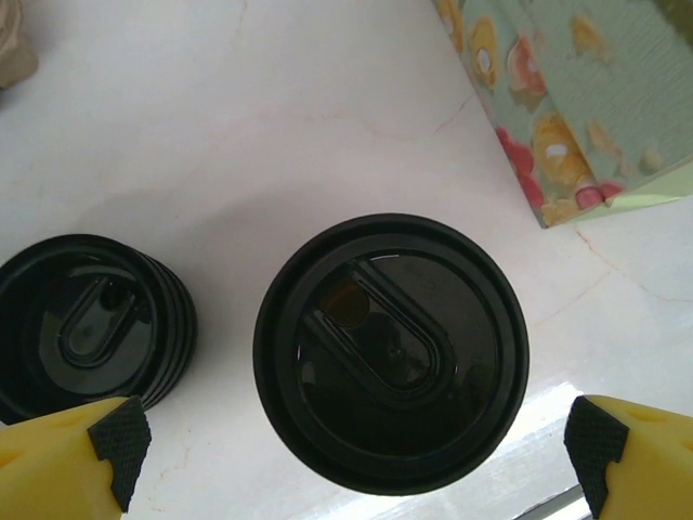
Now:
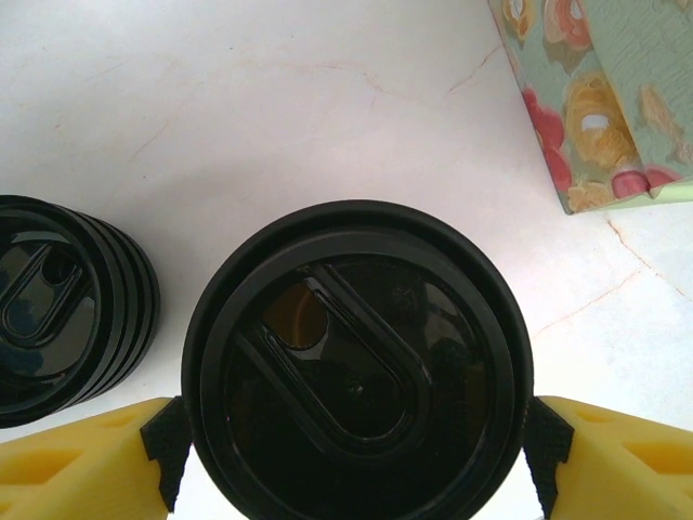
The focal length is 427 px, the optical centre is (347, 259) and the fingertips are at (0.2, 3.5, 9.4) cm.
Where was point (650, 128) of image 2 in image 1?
[597, 151]
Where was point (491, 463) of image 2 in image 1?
[501, 403]
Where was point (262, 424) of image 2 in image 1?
[328, 383]
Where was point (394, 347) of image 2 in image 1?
[423, 318]
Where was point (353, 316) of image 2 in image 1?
[390, 297]
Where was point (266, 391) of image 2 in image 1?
[329, 358]
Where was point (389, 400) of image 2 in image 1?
[423, 359]
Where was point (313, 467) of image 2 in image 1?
[369, 415]
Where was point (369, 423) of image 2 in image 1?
[408, 378]
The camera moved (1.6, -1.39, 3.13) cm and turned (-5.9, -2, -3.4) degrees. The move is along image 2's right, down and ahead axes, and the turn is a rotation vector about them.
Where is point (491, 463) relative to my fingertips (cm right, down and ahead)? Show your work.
Same point in image 1: (501, 403)
Lens distortion: small
Without the rotation = (501, 403) rotated by (5.9, 2, 3.4) degrees = (506, 366)
Disparity in y = 366 - 463 = -97 px
Pixels from centre = 366 - 259 = 107 px
Depth = (focal length * move down - pixels from centre * move ahead) / disparity = (427 * (-1.39) - 107 * 3.13) / (-97) = (-593.53 - 334.91) / (-97) = -928.44 / (-97) = 9.6 cm
Right of the camera = (x - centre x) * depth / focal length = (491 - 347) * 9.6 / 427 = 3.2 cm
Down from the camera = (y - centre y) * depth / focal length = (463 - 259) * 9.6 / 427 = 4.6 cm
From the fingertips = (right, down, depth) - fingertips = (3.2, 4.6, 9.6) - (0.2, 3.5, 9.4) = (3.0, 1.1, 0.2) cm
Between the fingers? maybe
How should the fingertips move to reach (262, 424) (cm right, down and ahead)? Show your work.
Same point in image 1: (328, 383)
Lens distortion: small
Without the rotation = (328, 383) rotated by (5.9, 2, 3.4) degrees = (337, 336)
Disparity in y = 336 - 424 = -88 px
Pixels from centre = 336 - 259 = 77 px
Depth = (focal length * move down - pixels from centre * move ahead) / disparity = (427 * (-1.39) - 77 * 3.13) / (-88) = (-593.53 - 241.01) / (-88) = -834.54 / (-88) = 9.5 cm
Right of the camera = (x - centre x) * depth / focal length = (262 - 347) * 9.5 / 427 = -1.9 cm
Down from the camera = (y - centre y) * depth / focal length = (424 - 259) * 9.5 / 427 = 3.7 cm
From the fingertips = (right, down, depth) - fingertips = (-1.9, 3.7, 9.5) - (0.2, 3.5, 9.4) = (-2.1, 0.2, 0.1) cm
Between the fingers? maybe
